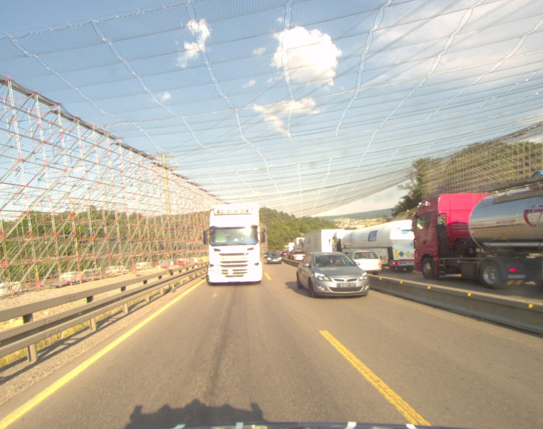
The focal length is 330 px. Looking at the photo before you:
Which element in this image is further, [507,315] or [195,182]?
[195,182]

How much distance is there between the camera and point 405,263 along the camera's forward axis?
20166 mm

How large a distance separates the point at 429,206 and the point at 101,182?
104 feet

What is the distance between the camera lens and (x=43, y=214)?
27.1 metres

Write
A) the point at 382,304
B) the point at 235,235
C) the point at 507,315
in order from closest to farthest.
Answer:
the point at 507,315, the point at 382,304, the point at 235,235

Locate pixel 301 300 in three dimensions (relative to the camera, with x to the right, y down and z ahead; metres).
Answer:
(0.90, 2.80, 10.56)

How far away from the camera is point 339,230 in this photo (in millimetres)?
39117

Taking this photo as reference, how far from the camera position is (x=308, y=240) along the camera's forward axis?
49.2m

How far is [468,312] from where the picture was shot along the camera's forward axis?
7.33 meters

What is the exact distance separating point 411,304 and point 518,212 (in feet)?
15.8

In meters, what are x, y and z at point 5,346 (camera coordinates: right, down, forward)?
(-3.23, 1.58, 3.54)

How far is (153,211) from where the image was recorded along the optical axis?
47358mm

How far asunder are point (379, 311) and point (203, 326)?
4.52 meters

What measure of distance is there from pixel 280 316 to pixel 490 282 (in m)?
8.31

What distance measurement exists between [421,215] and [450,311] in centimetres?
971

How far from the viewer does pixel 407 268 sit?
2257cm

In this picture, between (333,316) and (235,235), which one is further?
(235,235)

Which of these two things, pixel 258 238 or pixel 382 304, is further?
pixel 258 238

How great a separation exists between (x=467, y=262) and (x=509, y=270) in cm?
276

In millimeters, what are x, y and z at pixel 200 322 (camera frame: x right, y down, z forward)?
(-1753, 2617, 7683)

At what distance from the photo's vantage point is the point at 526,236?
11.0 meters

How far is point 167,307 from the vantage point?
382 inches

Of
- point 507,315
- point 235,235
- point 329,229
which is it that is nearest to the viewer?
point 507,315
